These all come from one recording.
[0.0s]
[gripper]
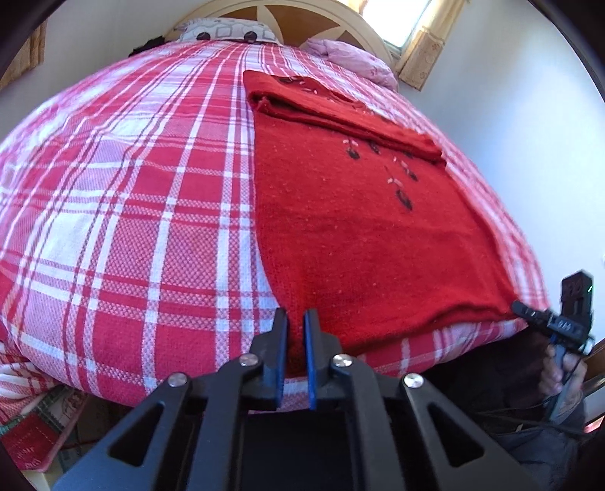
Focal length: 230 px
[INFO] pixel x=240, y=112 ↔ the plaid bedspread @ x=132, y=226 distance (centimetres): 22
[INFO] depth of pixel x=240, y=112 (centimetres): 26
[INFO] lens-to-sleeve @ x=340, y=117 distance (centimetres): 31
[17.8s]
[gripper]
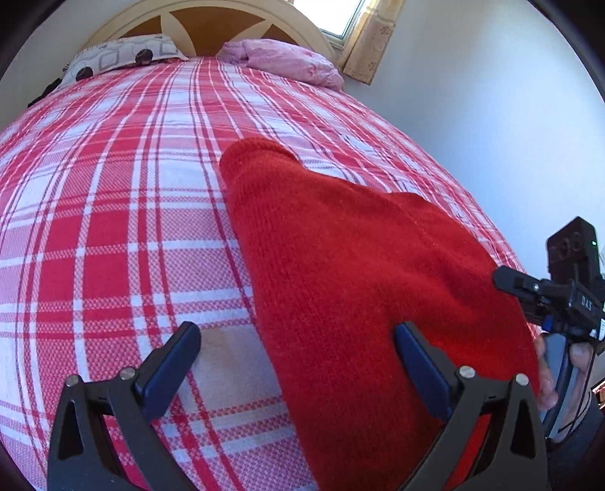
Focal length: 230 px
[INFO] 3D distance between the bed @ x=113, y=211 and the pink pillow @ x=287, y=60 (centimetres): 106
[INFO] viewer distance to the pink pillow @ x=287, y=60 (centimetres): 76
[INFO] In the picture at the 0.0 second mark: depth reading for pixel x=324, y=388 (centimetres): 7
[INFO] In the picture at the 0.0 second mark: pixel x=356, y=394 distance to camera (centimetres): 6
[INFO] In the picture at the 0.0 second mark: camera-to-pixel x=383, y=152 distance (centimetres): 31
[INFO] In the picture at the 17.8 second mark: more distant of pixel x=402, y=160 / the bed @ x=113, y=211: pixel x=402, y=160
